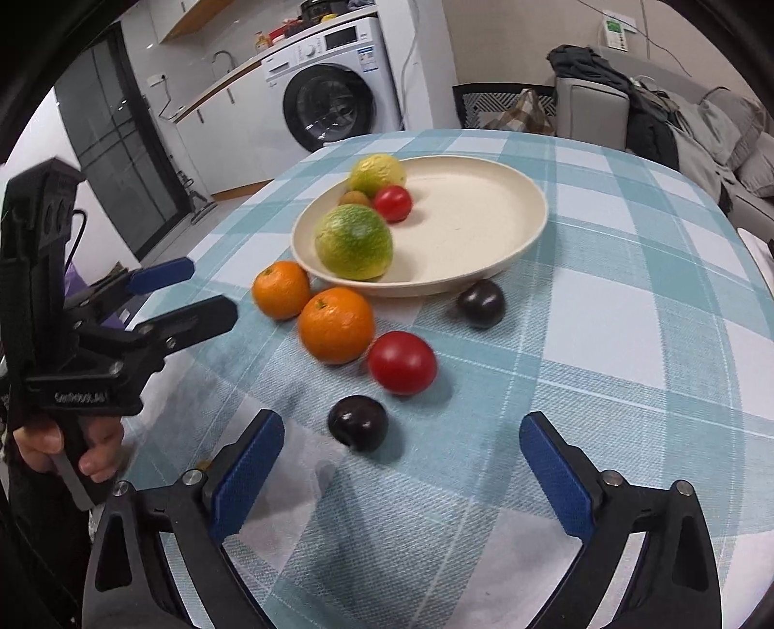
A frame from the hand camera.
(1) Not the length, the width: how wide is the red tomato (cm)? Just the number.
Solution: 3.1
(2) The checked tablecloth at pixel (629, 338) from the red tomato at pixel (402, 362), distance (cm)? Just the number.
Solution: 13.1
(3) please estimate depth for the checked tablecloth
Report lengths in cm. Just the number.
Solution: 13.4
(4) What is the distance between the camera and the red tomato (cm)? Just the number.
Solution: 12.6
